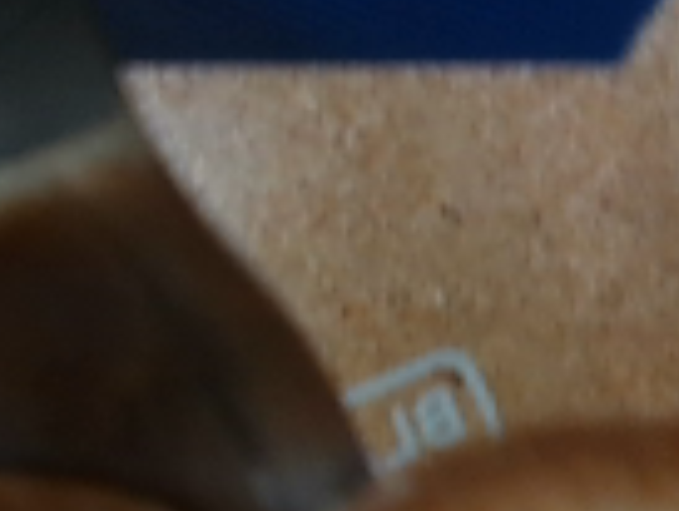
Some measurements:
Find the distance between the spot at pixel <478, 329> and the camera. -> 0.206 metres
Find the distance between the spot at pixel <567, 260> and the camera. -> 0.206 metres
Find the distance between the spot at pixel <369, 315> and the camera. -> 0.205 metres
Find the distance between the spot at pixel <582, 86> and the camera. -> 0.204 metres
